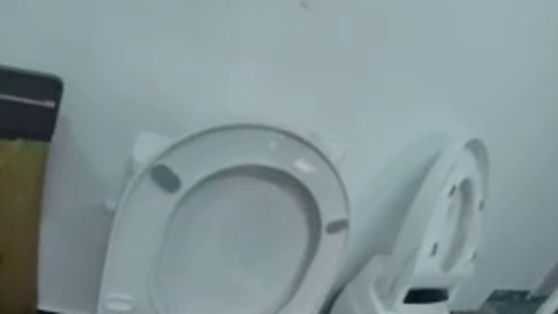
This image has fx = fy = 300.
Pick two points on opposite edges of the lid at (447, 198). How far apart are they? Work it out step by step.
Real size ~ 47.6 cm
Edges: (424, 292), (462, 141)
Size in pixels = sqrt((462 - 424)**2 + (292 - 141)**2) = 156 px
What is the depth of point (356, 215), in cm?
95.0
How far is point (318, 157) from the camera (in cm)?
44.2
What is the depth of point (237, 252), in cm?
45.0
